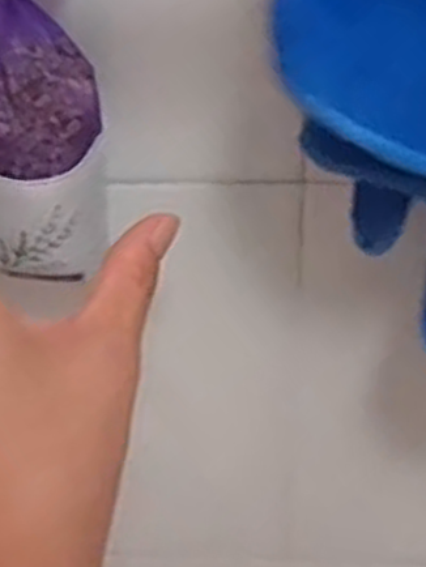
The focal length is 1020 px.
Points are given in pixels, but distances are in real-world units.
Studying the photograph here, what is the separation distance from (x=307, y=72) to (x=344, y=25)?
16 millimetres

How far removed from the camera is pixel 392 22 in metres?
0.268

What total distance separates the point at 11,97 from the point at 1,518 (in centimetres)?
12.2

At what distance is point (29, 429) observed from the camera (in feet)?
0.954

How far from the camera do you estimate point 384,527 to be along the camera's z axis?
1.698 feet

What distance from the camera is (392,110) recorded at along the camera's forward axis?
10.92 inches

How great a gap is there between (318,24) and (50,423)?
0.135 meters

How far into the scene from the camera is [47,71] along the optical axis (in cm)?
30.4

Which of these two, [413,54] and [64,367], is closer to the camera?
[413,54]

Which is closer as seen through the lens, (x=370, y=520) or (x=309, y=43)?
(x=309, y=43)

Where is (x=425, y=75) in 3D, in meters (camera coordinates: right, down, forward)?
(0.056, -0.055, 0.272)

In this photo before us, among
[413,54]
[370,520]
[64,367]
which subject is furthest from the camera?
[370,520]

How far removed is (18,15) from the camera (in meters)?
0.298

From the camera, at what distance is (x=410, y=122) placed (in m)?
0.279

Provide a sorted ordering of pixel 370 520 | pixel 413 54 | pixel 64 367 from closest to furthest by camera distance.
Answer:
1. pixel 413 54
2. pixel 64 367
3. pixel 370 520

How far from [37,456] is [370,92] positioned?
0.137m

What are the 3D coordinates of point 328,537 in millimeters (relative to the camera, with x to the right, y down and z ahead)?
(57, 125, 529)

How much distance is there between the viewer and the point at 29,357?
29.7 centimetres

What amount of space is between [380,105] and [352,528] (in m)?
0.298

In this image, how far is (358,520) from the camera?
51.6 cm

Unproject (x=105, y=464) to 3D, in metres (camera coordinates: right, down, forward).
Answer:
(-0.032, 0.052, 0.301)
